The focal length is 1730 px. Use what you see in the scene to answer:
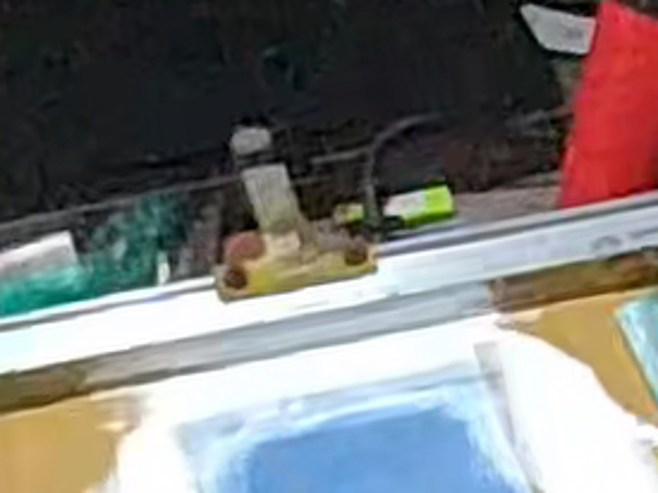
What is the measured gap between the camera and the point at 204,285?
0.913 metres

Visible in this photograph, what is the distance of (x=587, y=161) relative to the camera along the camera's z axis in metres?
0.982

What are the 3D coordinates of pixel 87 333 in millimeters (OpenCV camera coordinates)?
(-123, 45, 894)

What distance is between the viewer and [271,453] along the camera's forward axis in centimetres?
85.4

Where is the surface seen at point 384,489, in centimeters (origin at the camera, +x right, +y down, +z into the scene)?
(2.7, 11.8, 83.9)

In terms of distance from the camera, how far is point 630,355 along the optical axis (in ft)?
2.852

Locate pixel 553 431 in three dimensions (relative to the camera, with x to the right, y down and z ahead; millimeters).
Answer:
(111, 92, 851)

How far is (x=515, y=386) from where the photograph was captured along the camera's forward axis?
872mm

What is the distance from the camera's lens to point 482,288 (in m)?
0.908

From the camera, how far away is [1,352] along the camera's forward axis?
88.4 cm

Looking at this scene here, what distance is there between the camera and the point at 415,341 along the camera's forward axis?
0.895 m

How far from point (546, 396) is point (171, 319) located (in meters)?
0.198

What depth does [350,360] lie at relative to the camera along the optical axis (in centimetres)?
89.0
